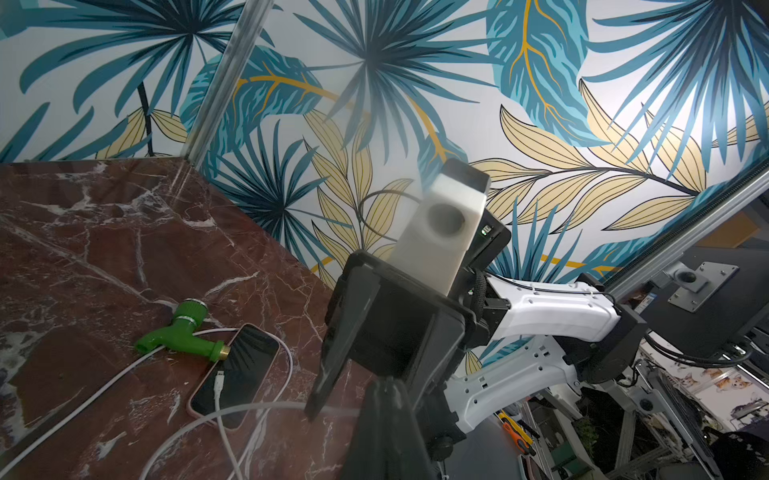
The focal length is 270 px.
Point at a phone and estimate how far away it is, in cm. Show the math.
Location: (246, 364)
Edge pixels: (214, 364), (256, 393)
Apparent size = √((256 - 214)² + (393 - 364)²) = 51 px
Actual size ≈ 7.3 cm
Depth = focal length · actual size / apparent size = 270 · 7.3 / 51 = 38.6 cm
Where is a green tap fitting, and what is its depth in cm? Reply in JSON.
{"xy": [174, 335], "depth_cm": 36.8}
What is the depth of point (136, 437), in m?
0.296
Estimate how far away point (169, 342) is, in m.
0.363
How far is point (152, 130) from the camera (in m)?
0.601
